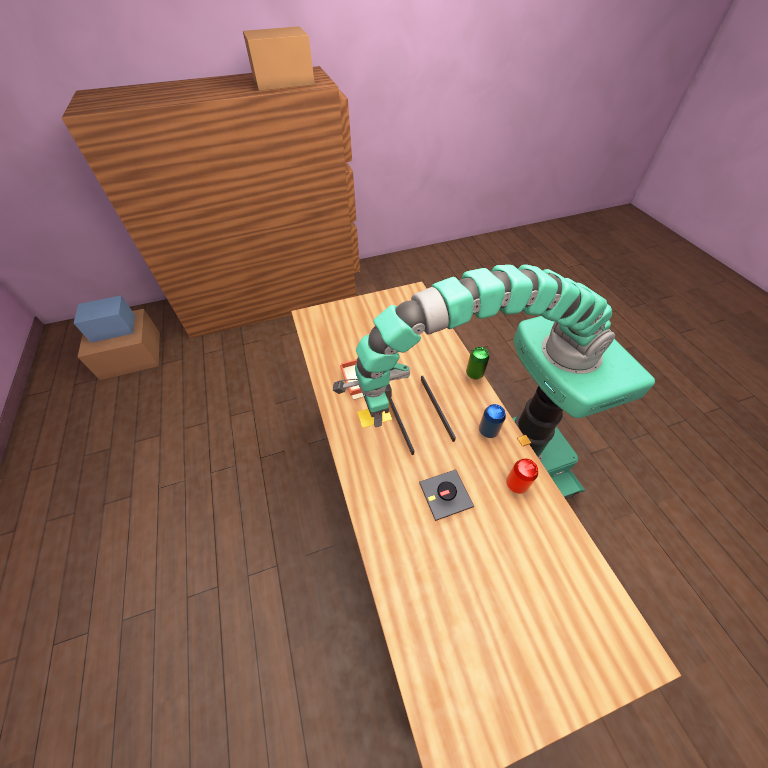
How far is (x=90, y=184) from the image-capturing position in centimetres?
218.3

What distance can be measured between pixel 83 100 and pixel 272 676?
261.5 cm

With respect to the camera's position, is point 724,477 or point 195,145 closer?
point 195,145

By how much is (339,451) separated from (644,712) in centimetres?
149.5

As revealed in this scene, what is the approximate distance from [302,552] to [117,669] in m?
0.796

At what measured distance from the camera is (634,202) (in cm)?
365.3

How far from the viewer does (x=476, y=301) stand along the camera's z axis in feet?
2.567

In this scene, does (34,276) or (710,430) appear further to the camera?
(34,276)

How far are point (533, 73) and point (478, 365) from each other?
245.8 centimetres

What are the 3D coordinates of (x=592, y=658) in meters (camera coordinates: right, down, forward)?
(0.474, 0.624, 0.855)

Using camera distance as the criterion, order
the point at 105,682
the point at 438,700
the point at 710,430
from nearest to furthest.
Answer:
the point at 438,700 → the point at 105,682 → the point at 710,430

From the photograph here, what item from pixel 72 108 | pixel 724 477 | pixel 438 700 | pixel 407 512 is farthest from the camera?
pixel 724 477

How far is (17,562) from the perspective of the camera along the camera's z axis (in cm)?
172.1

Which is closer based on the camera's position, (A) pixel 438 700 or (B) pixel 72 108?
(A) pixel 438 700

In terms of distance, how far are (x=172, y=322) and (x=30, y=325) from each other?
906 millimetres

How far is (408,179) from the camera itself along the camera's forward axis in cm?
278.2

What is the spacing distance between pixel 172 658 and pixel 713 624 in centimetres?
220.0

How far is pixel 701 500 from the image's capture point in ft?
6.124

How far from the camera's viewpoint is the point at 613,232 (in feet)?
11.068

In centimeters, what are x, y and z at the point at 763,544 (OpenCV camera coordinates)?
(175.2, 74.1, 173.7)

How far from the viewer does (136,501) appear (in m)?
1.892

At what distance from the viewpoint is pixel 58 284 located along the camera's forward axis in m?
2.533

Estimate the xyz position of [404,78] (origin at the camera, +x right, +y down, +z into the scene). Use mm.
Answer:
(125, -1867, 2299)
